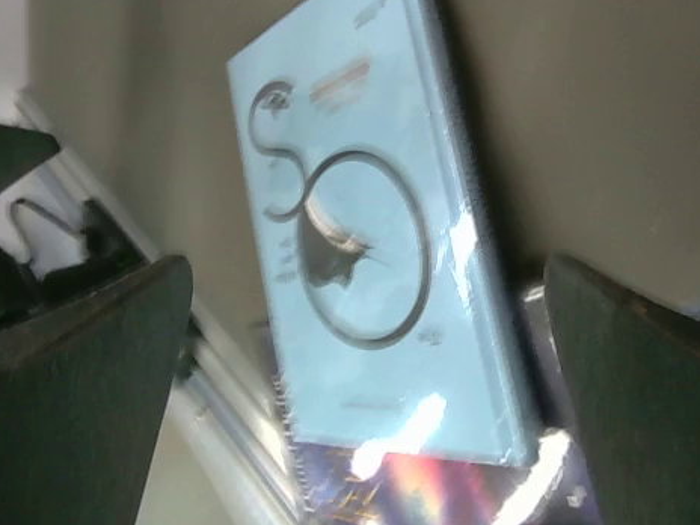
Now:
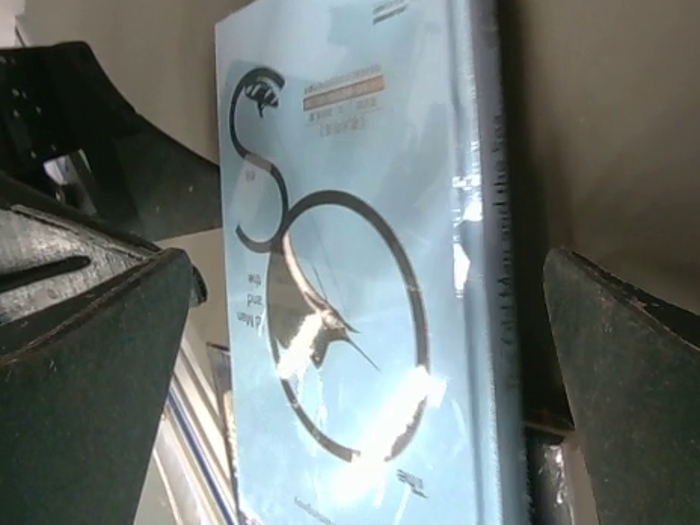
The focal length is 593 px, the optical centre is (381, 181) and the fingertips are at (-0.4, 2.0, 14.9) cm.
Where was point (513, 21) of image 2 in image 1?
[451, 22]
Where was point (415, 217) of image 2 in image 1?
[403, 148]
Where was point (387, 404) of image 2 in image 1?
[402, 289]
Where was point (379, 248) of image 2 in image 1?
[380, 179]
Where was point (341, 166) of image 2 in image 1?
[345, 133]
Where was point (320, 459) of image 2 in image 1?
[358, 359]
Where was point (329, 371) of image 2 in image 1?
[356, 288]
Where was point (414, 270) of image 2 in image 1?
[408, 184]
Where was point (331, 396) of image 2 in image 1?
[360, 306]
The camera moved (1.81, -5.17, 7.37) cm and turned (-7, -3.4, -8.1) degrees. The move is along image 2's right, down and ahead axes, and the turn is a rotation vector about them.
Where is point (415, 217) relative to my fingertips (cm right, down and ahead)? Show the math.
In image 1: (403, 148)
Lens distortion: small
With the camera's turn undone = (403, 148) rotated by (7, 3.4, 8.1) degrees = (449, 80)
Parallax in y = 80 - 217 = -137 px
Pixels from centre = 80 - 181 = -101 px
Depth = (focal length × move down - pixels from centre × move ahead) / parallax = (593 × (-5.17) - (-101) × 7.37) / (-137) = (-3065.81 - (-744.37)) / (-137) = -2321.44 / (-137) = 16.9 cm
Right of the camera = (x - centre x) × depth / focal length = (415 - 381) × 16.9 / 593 = 1.0 cm
Down from the camera = (y - centre y) × depth / focal length = (217 - 181) × 16.9 / 593 = 1.0 cm
From the fingertips = (right, down, depth) - fingertips = (1.0, 1.0, 16.9) - (-0.4, 2.0, 14.9) = (1.4, -1.0, 2.0) cm
Between the fingers? no
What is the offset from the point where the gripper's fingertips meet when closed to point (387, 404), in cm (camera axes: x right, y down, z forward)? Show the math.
In image 1: (402, 289)
Lens distortion: small
With the camera's turn undone = (402, 289) rotated by (7, 3.4, 8.1) degrees = (427, 220)
Parallax in y = 220 - 404 = -184 px
Pixels from centre = 220 - 181 = 39 px
Depth = (focal length × move down - pixels from centre × move ahead) / parallax = (593 × (-5.17) - 39 × 7.37) / (-184) = (-3065.81 - 287.43) / (-184) = -3353.24 / (-184) = 18.2 cm
Right of the camera = (x - centre x) × depth / focal length = (387 - 381) × 18.2 / 593 = 0.2 cm
Down from the camera = (y - centre y) × depth / focal length = (404 - 181) × 18.2 / 593 = 6.8 cm
From the fingertips = (right, down, depth) - fingertips = (0.2, 6.8, 18.2) - (-0.4, 2.0, 14.9) = (0.6, 4.8, 3.3) cm
Between the fingers? no
